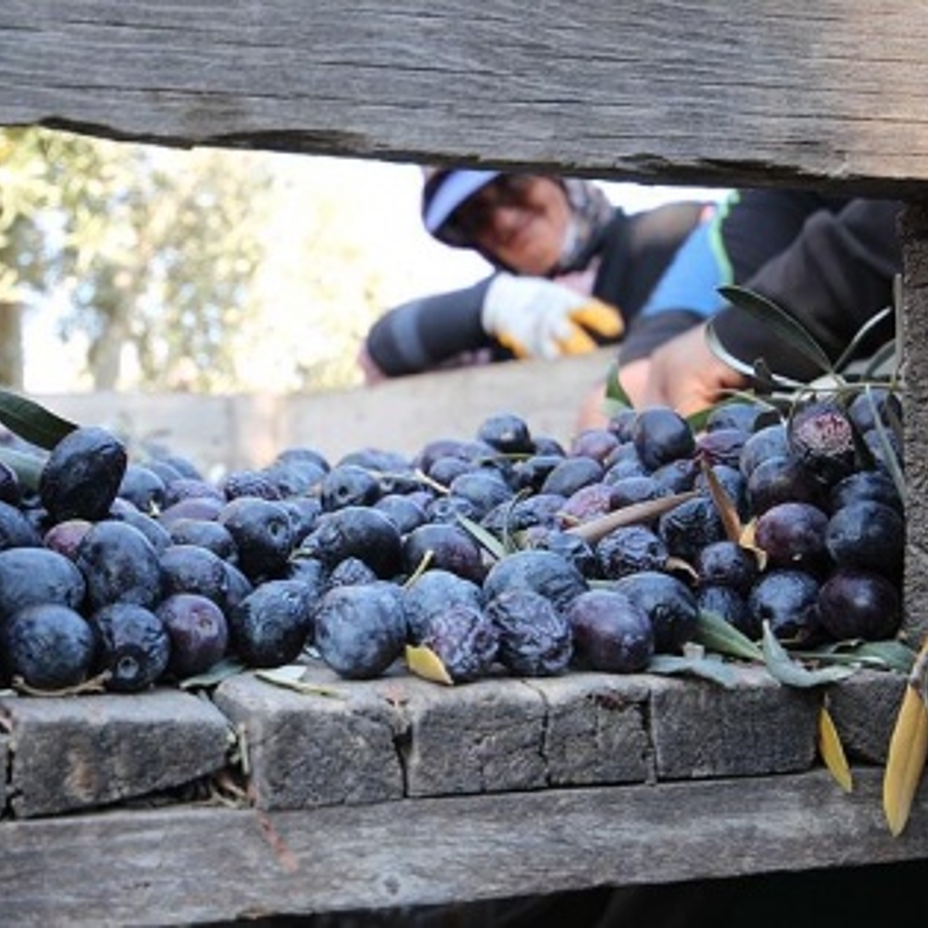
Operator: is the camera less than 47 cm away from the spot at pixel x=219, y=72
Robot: No
